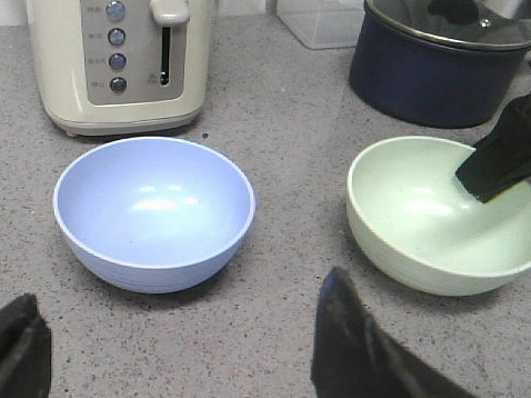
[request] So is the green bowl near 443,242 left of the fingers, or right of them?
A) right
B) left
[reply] A
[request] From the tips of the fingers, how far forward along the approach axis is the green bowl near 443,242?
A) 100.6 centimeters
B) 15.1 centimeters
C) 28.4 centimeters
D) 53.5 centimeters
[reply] C
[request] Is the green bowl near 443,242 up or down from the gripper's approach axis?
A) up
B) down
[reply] B
